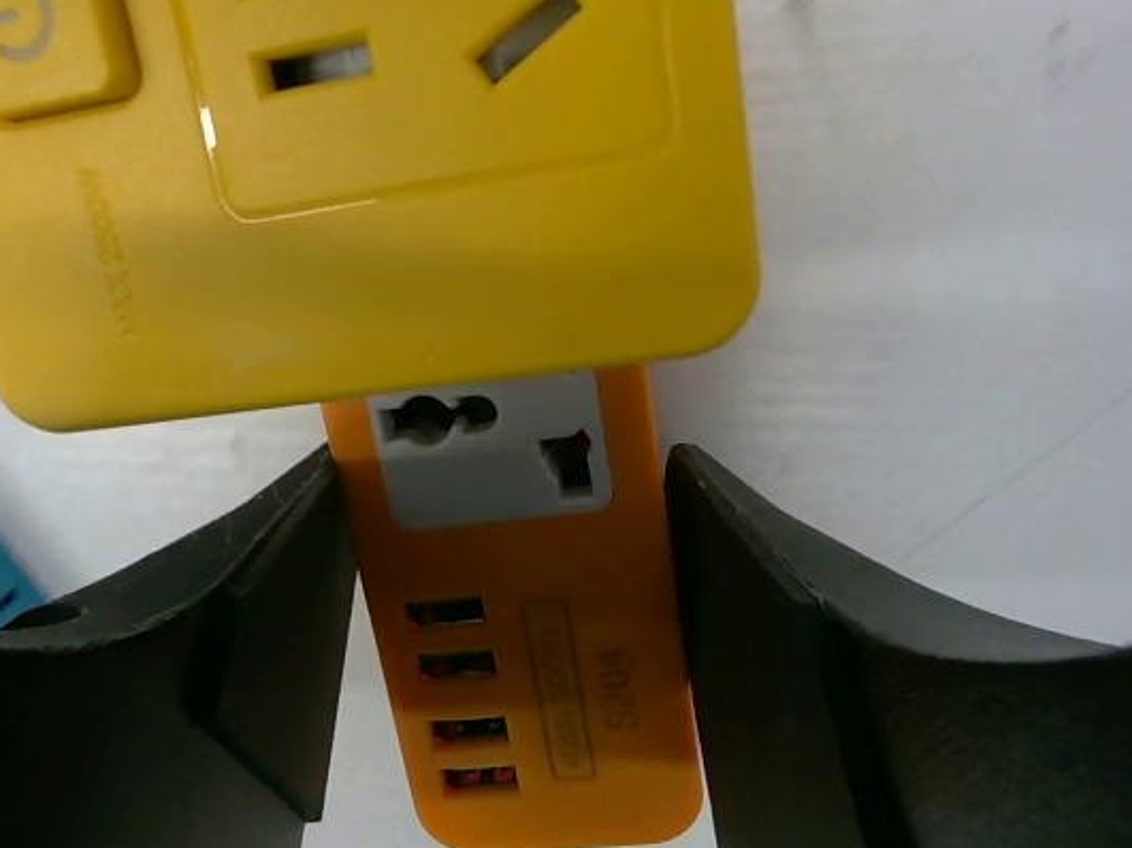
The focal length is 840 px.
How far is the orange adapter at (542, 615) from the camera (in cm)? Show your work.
Actual size: about 4.7 cm
Endpoints: (376, 637), (674, 598)
Size in pixels = sqrt((674 - 376)^2 + (637 - 598)^2) = 301 px
Depth = focal length * actual size / size in pixels = 840 * 4.7 / 301 = 13.1 cm
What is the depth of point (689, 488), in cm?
12.6
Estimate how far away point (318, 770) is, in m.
0.115
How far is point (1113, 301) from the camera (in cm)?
14.4
